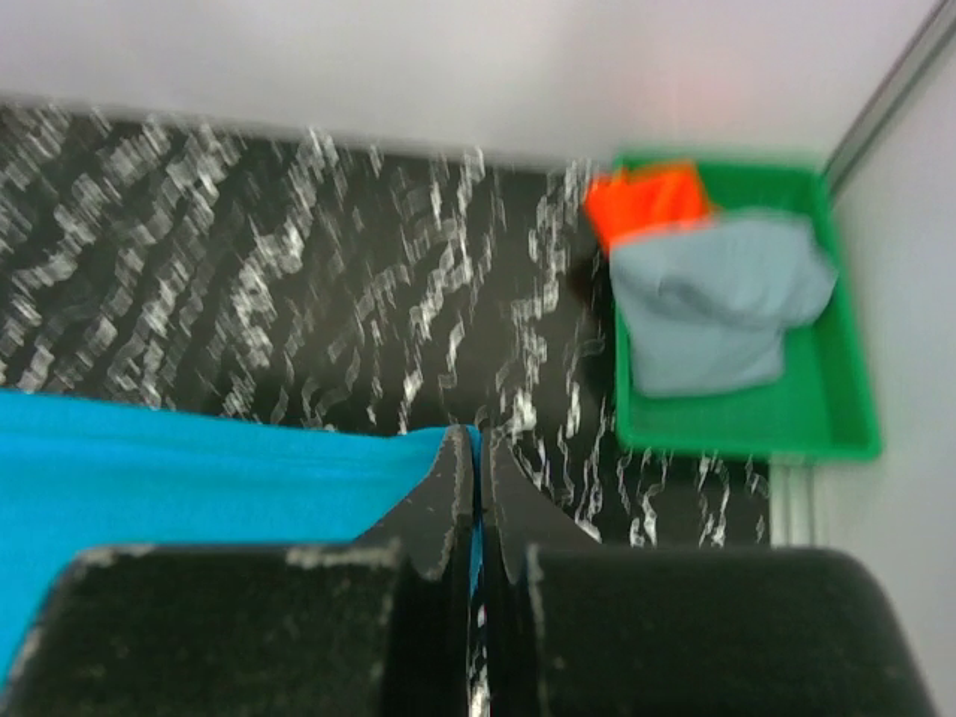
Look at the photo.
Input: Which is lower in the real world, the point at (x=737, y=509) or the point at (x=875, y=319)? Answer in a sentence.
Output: It's the point at (x=737, y=509).
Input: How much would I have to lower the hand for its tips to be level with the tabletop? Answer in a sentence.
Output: I'd estimate 44.3 centimeters.
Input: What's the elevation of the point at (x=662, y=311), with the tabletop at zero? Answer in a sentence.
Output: It's 8.2 centimeters up.
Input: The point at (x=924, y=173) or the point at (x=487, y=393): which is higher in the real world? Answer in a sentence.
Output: It's the point at (x=924, y=173).
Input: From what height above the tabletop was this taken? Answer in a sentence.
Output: The camera is at 58.6 centimeters.
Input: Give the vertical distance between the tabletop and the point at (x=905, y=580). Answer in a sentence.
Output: It's 7.4 centimeters up.
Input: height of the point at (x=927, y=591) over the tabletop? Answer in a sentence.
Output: It's 9.8 centimeters up.
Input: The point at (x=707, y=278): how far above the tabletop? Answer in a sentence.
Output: Its height is 12.1 centimeters.
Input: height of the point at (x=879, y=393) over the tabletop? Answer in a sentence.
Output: It's 6.5 centimeters up.
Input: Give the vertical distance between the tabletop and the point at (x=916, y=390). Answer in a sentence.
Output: Its height is 11.4 centimeters.
